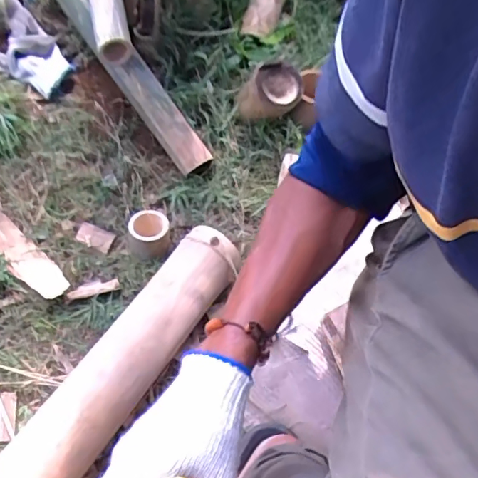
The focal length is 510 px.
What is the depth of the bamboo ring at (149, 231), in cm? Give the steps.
Edges: (149, 209), (149, 260)
True size: about 7.7 cm
Apparent size = 260 - 209 = 51 px
Depth = focal length * true size / apparent size = 510 * 7.7 / 51 = 77.0 cm
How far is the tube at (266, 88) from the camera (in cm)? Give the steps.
Edges: (239, 91), (303, 91)
True size: about 10.5 cm
Apparent size = 303 - 239 = 64 px
Depth = focal length * true size / apparent size = 510 * 10.5 / 64 = 83.7 cm
